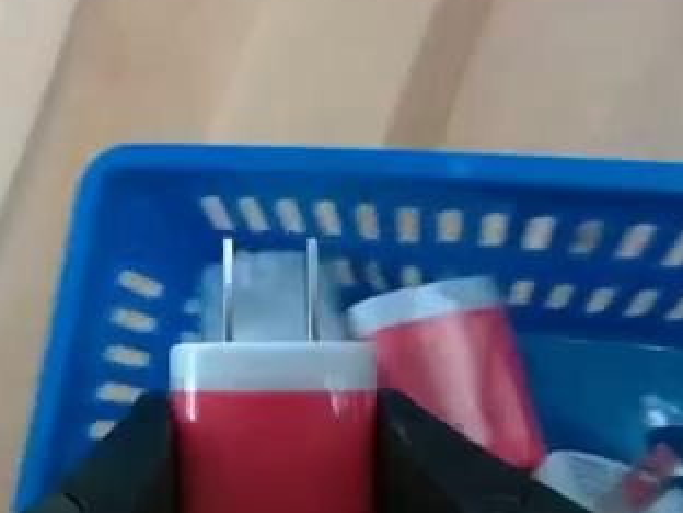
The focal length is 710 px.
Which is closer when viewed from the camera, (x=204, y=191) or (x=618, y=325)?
(x=204, y=191)

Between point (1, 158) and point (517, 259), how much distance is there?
14.4cm

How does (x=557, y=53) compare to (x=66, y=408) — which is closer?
(x=66, y=408)

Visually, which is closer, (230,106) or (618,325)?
(618,325)

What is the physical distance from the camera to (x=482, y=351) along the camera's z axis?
0.444 feet

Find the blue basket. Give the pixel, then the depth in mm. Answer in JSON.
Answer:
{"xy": [156, 226], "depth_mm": 136}

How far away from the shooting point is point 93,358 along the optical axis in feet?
0.398

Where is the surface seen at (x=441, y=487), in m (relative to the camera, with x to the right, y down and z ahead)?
(0.010, 0.025, 0.077)

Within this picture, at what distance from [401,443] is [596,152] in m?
0.104

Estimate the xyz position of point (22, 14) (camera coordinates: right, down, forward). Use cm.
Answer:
(-9.6, -7.4, 20.4)

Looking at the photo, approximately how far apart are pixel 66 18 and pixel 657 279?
168 mm

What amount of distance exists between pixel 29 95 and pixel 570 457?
6.59 inches

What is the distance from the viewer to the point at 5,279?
0.183 meters

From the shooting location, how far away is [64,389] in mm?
112

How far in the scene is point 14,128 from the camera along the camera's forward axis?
0.195 metres

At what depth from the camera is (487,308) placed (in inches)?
5.48

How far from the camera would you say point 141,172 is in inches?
4.82

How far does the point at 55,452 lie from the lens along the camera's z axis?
110 mm
